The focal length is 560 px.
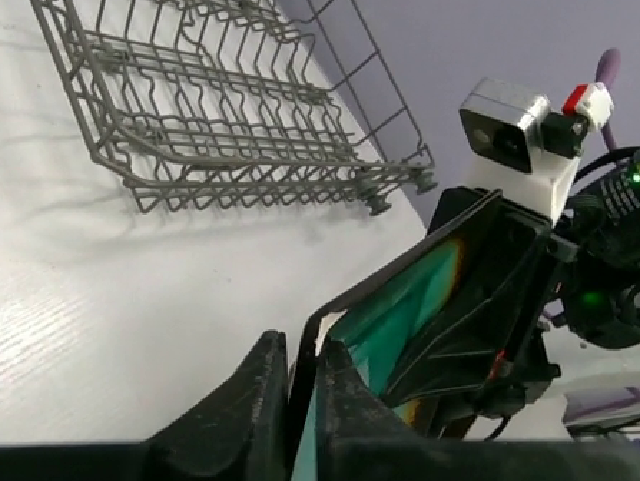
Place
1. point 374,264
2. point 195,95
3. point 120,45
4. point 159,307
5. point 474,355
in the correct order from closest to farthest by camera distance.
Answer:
1. point 474,355
2. point 159,307
3. point 120,45
4. point 195,95
5. point 374,264

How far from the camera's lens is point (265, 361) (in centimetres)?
11.6

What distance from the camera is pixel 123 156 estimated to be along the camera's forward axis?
0.47m

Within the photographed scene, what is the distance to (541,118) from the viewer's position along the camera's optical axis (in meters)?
0.28

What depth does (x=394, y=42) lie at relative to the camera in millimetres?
780

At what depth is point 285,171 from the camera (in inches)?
24.58

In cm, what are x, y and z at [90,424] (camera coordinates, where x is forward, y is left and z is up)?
(35.5, 14.8, -11.9)

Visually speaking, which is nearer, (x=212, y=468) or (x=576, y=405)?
(x=212, y=468)

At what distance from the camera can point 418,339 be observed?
10.96 inches

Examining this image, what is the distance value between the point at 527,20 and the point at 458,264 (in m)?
0.53

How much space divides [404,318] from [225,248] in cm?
28.6

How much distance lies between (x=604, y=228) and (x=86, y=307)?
1.126 feet

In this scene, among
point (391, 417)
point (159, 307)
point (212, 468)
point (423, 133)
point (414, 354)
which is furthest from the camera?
point (423, 133)

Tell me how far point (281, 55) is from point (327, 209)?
22.2cm

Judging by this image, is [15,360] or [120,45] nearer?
[15,360]

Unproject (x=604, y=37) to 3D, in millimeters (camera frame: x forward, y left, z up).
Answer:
(655, -330, 234)

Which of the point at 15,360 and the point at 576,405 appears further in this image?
the point at 576,405

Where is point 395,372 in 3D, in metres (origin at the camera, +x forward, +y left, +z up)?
(0.273, -0.038, -0.065)

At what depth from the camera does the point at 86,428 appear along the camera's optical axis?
1.155 ft

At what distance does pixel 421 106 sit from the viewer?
0.79 meters

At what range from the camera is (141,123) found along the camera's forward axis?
49.6 cm

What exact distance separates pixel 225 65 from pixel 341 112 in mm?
191

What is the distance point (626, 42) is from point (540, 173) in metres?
0.46
